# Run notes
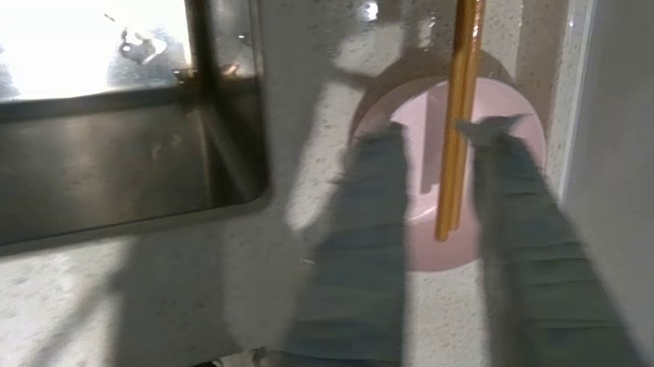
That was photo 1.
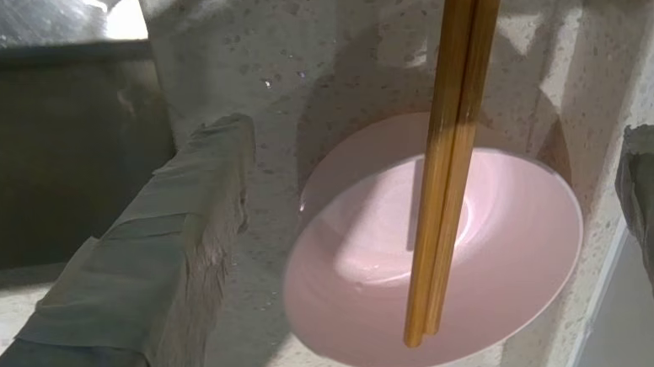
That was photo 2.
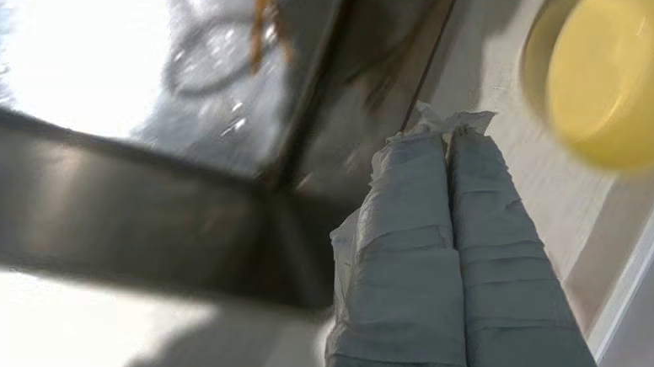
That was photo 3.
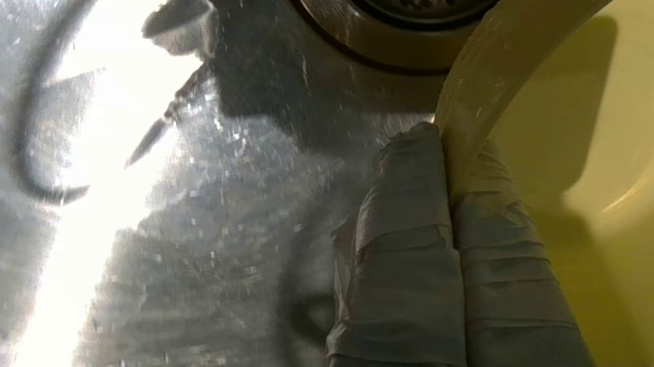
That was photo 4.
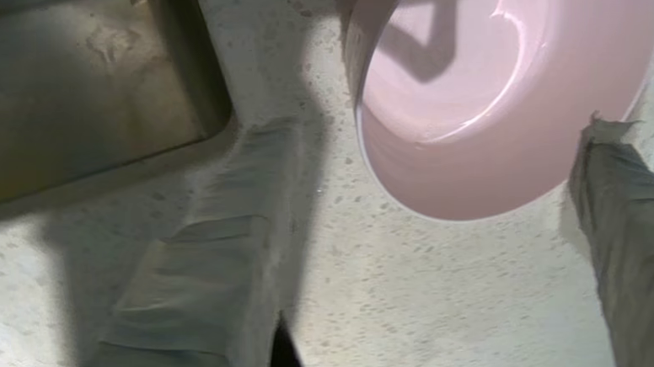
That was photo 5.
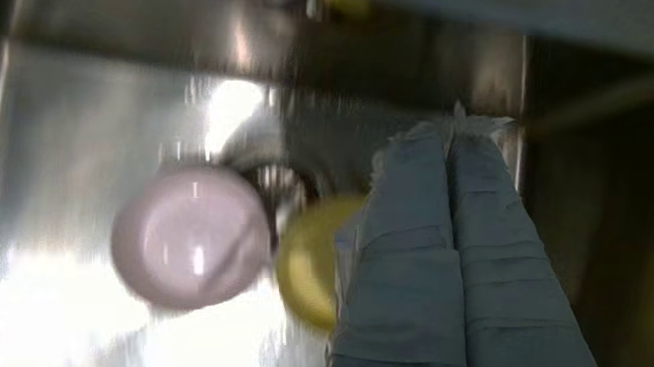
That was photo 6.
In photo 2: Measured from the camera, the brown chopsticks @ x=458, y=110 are 0.160 m away.
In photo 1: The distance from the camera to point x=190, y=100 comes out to 0.492 m.
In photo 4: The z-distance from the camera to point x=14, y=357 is 0.227 m.
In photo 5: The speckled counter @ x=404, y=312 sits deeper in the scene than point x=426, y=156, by 0.085 m.
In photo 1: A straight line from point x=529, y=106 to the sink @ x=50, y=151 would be 0.345 m long.
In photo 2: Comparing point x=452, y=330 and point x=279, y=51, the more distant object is point x=452, y=330.
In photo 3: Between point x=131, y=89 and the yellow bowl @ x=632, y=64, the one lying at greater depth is point x=131, y=89.
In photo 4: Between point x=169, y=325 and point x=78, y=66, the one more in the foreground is point x=78, y=66.
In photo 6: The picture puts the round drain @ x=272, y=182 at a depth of 0.488 m.
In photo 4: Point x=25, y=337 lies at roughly 0.225 m from the camera.
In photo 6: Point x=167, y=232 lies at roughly 0.477 m from the camera.
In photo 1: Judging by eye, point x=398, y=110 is 0.303 m from the camera.
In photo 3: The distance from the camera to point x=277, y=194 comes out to 0.523 m.
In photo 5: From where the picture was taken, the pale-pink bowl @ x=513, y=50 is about 0.223 m away.
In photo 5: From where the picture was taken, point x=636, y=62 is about 0.192 m away.
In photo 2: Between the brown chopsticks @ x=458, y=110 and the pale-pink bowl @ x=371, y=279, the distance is 0.125 m.
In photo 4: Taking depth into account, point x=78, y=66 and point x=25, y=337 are 0.111 m apart.
